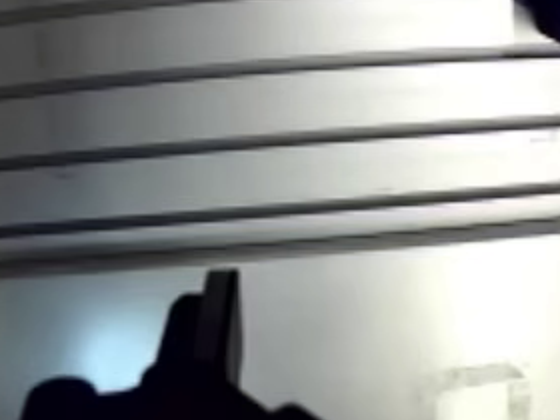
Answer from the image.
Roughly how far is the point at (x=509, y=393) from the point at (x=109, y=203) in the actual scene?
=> 34.0 centimeters.
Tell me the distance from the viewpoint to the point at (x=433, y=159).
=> 51.5 centimeters.
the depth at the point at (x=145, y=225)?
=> 52.8 centimeters.
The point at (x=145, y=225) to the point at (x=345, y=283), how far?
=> 14.5 centimeters.
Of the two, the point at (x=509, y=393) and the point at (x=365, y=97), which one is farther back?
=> The point at (x=509, y=393).
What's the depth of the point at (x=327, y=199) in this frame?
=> 52.3 centimeters.
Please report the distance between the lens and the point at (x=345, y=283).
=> 53.4 centimeters.
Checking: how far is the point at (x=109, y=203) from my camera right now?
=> 51.9 centimeters.
